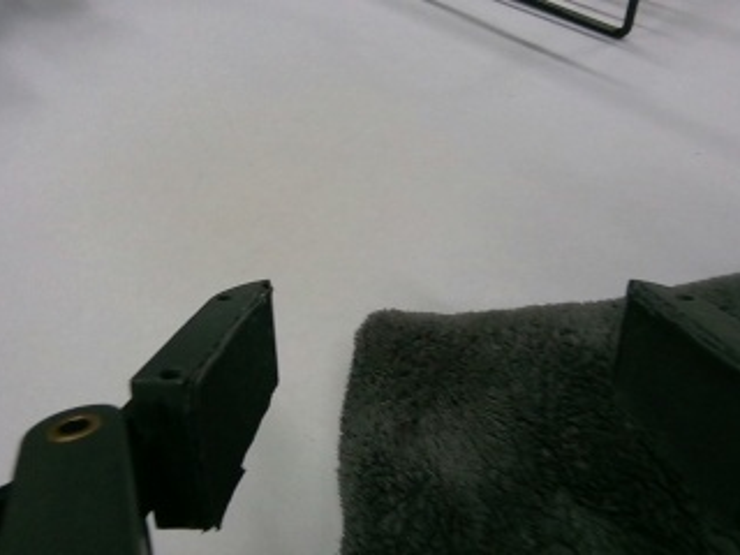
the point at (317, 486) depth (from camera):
14.0 centimetres
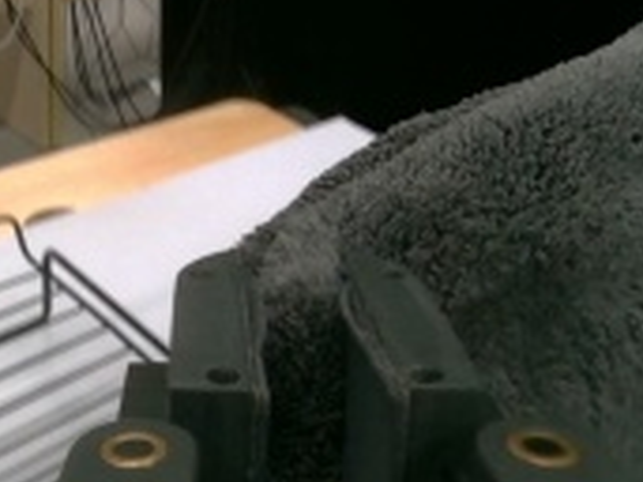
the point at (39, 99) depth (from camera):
167.7 centimetres
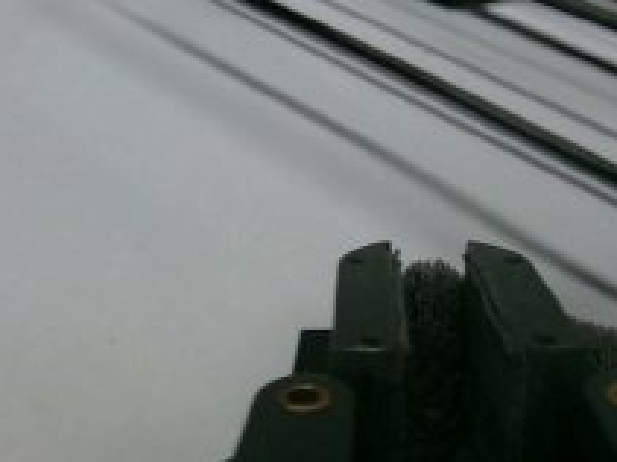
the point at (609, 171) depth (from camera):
14.4 centimetres
